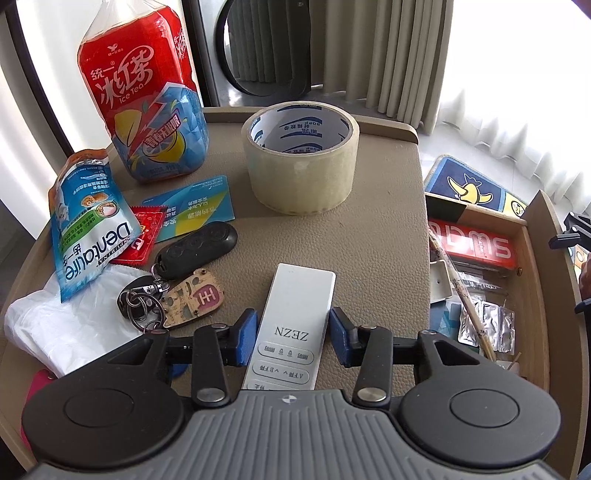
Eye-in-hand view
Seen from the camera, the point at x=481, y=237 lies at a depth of 30 cm.
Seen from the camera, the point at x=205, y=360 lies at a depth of 8 cm.
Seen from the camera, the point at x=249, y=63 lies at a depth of 129 cm.
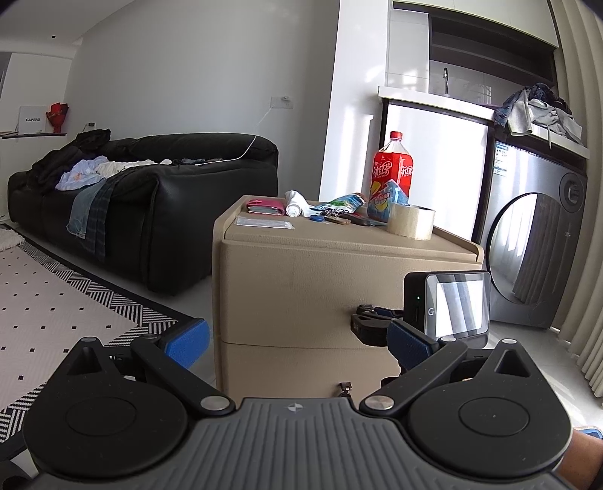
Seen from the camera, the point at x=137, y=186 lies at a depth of 88 cm.
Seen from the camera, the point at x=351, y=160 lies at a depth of 127 cm.
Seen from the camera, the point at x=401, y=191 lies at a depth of 59 cm.
